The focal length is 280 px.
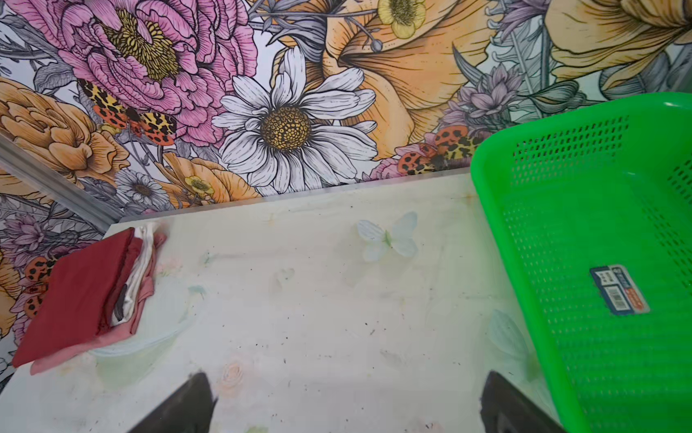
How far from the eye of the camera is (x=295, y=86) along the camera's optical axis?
0.435 meters

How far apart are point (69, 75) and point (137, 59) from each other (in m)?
0.141

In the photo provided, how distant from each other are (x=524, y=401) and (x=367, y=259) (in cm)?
37.0

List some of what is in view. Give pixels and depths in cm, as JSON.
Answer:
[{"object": "maroon t-shirt", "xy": [75, 294], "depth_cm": 53.7}]

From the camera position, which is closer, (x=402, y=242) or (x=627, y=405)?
(x=627, y=405)

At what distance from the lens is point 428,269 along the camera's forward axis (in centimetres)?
40.0

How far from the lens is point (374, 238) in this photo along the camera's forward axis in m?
0.460

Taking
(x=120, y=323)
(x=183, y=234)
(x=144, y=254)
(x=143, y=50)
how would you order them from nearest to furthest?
(x=143, y=50)
(x=120, y=323)
(x=144, y=254)
(x=183, y=234)

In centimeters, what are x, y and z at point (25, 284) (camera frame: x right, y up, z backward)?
(-72.9, -14.4, -61.7)

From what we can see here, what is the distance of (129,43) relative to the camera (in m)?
0.419

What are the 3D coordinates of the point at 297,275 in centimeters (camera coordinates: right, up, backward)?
(-8.3, -9.6, -46.5)

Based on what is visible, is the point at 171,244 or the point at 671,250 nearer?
the point at 671,250

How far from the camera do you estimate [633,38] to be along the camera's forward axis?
337mm

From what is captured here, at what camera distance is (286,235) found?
0.527 m

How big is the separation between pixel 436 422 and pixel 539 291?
19.2cm

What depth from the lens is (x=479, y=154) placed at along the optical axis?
0.367 meters

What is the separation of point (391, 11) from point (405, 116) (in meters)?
0.138

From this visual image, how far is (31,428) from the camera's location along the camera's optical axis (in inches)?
18.05
